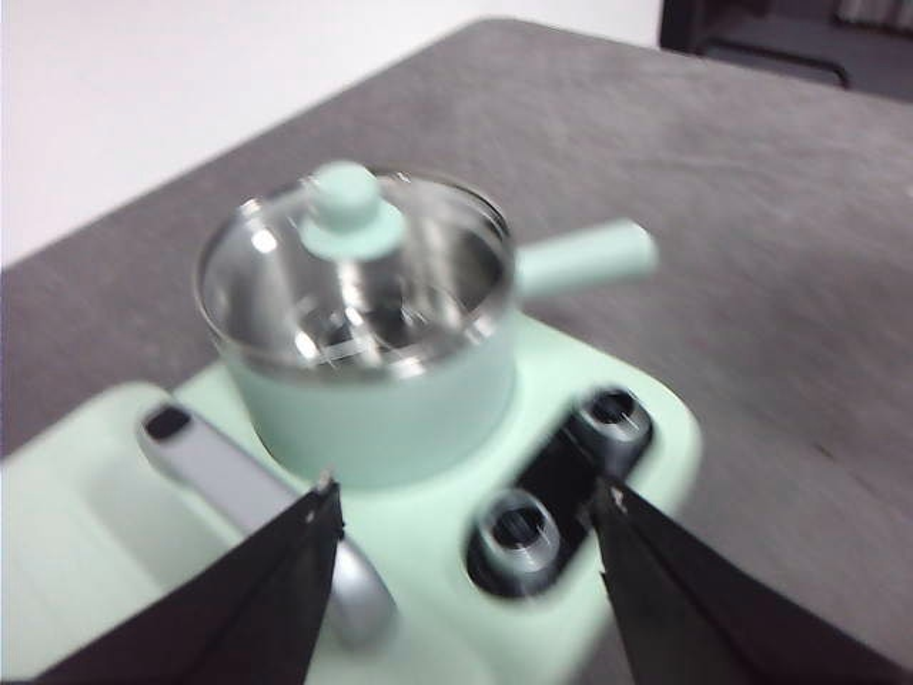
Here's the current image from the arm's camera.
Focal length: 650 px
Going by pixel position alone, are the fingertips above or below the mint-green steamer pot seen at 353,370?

Below.

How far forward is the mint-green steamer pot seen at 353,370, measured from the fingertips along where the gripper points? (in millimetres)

Around 142 millimetres.

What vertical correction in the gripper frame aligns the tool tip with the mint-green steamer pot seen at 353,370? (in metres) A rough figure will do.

Down: 0.03 metres.

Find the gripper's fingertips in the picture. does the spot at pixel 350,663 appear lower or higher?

Lower.

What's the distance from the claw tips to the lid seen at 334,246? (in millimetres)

Around 202 millimetres.

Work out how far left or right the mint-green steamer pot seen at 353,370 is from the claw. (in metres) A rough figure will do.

Left: 0.05 metres.

